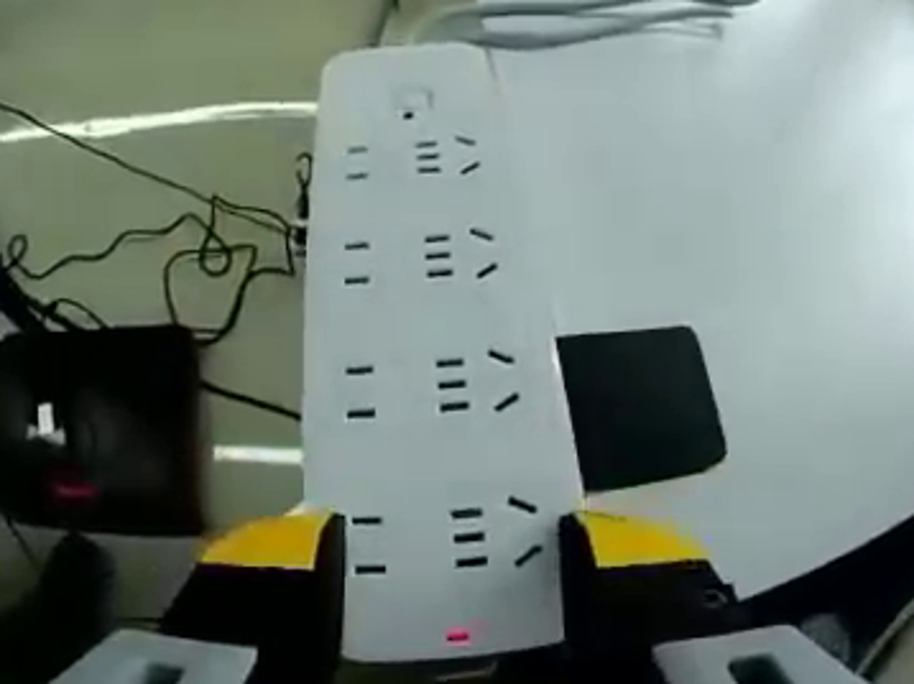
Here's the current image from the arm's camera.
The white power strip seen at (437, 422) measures three inches across.
